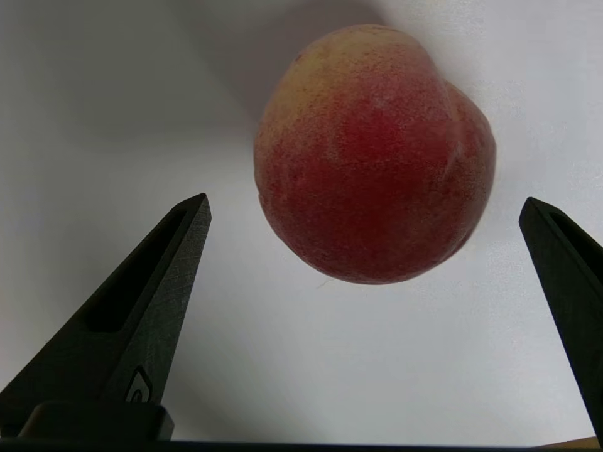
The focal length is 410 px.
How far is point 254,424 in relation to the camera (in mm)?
267

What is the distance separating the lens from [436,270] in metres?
0.19

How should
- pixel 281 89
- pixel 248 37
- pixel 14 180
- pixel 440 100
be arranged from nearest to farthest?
pixel 440 100 → pixel 281 89 → pixel 248 37 → pixel 14 180

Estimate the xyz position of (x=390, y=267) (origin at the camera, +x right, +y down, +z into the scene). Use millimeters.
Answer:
(23, 11, 103)

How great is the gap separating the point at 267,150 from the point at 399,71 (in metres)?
0.04

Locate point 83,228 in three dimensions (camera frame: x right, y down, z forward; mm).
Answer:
(-101, 1, 196)

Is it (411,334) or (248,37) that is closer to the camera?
(248,37)

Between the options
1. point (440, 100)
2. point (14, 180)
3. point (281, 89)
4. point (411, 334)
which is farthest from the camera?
point (411, 334)

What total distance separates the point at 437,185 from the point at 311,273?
0.380 ft

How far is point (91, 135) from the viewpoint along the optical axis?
0.559 ft

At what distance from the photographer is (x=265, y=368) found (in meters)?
0.24

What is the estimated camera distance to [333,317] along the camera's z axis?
0.693 feet

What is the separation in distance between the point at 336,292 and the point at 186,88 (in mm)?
115

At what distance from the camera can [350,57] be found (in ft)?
0.32

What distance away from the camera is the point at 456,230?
0.10 meters

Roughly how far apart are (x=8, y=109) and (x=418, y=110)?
16.4 centimetres

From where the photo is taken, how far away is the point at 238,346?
0.23 m

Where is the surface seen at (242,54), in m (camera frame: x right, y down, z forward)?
(-0.021, -0.062, 0.149)

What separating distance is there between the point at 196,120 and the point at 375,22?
0.251 feet

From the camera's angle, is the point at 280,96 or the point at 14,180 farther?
the point at 14,180

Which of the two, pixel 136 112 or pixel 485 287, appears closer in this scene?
pixel 136 112

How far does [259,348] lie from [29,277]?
0.12 m

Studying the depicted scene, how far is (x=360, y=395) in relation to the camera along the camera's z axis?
0.24 m
